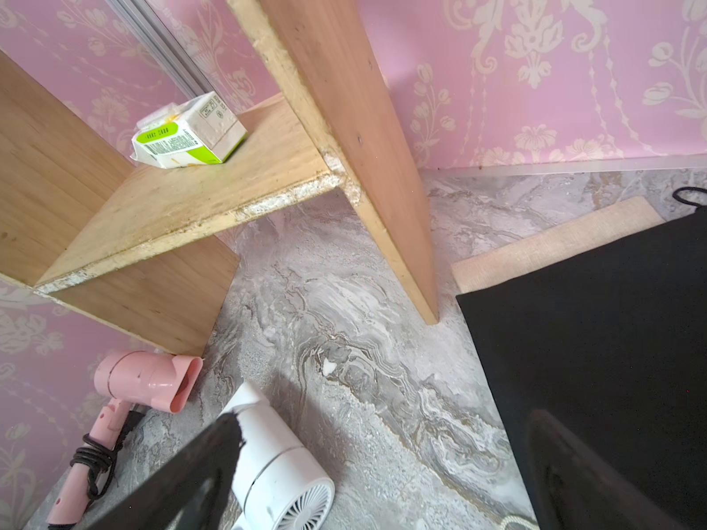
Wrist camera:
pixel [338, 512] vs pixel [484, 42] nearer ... Pixel [338, 512].
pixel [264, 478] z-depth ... 10 inches.
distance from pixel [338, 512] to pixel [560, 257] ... 13 inches.
